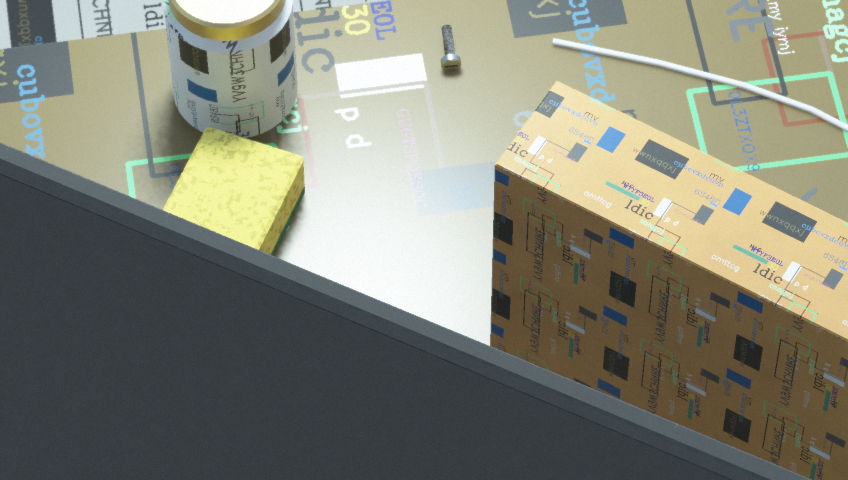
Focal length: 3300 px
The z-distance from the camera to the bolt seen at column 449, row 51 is 6.1 feet.
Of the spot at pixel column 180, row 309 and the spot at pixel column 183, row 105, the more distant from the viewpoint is the spot at pixel column 183, row 105.
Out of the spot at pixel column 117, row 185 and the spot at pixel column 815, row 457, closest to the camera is the spot at pixel column 815, row 457.
